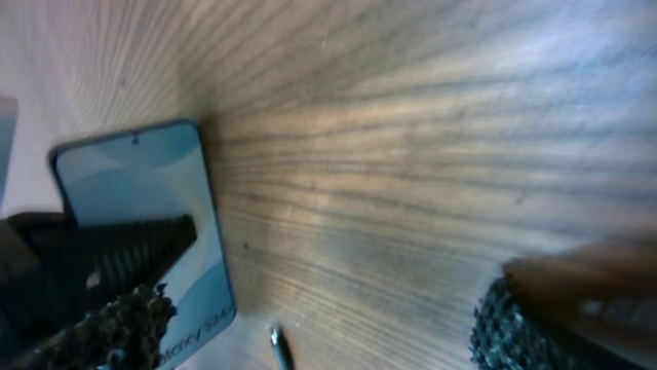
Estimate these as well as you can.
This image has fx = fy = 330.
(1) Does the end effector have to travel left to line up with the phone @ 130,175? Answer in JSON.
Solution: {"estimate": true}
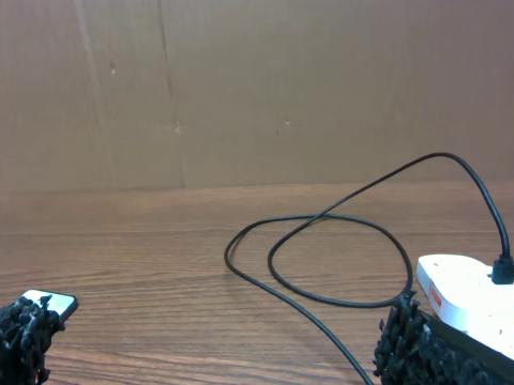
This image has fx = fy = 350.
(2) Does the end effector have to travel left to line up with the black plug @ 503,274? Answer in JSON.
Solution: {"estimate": false}
